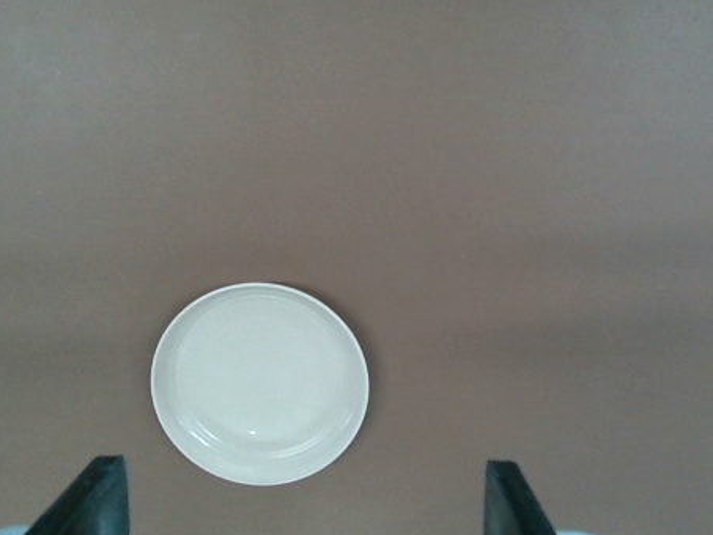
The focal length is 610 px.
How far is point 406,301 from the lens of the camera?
1.843ft

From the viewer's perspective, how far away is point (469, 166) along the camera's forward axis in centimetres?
53.3

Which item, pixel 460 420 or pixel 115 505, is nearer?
pixel 115 505

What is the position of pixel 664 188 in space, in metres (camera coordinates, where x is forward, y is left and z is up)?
(0.537, -0.273, 0.070)

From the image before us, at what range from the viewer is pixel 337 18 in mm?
505

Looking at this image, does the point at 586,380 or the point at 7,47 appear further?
the point at 586,380

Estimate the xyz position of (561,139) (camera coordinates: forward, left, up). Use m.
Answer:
(0.527, -0.178, 0.112)

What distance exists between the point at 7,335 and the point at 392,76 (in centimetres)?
43.2

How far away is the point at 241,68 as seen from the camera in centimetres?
51.5

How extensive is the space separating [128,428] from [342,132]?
35.2 centimetres

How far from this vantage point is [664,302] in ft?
1.840

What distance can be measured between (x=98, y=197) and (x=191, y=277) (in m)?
0.109

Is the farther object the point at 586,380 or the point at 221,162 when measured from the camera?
the point at 586,380

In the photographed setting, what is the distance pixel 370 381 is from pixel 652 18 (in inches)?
15.82

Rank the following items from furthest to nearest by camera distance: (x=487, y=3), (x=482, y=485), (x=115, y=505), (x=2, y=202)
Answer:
(x=482, y=485)
(x=2, y=202)
(x=487, y=3)
(x=115, y=505)

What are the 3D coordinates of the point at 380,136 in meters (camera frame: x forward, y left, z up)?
(0.528, -0.020, 0.114)

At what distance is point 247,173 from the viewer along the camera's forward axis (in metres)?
0.536

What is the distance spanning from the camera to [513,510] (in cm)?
12.4

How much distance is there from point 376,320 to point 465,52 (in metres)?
0.248

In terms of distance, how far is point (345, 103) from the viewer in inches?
20.52

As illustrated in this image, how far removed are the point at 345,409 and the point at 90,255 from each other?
27.5 cm

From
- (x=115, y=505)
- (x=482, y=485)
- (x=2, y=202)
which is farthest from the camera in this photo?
(x=482, y=485)

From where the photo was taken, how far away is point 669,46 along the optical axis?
0.509 m
